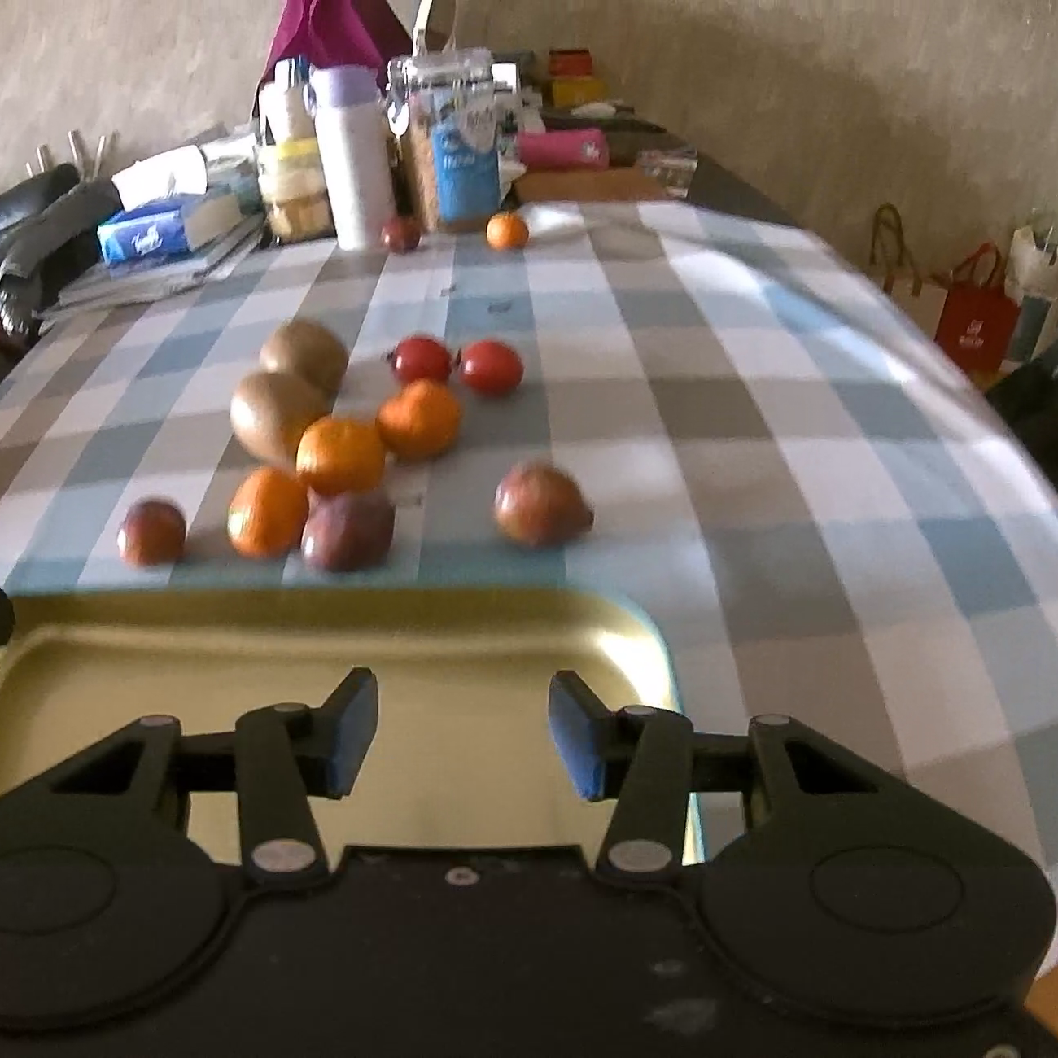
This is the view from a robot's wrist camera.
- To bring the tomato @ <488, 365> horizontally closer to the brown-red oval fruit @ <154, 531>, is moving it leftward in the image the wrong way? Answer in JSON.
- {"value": "no"}
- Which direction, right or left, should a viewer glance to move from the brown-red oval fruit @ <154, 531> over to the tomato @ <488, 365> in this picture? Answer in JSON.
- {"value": "right"}
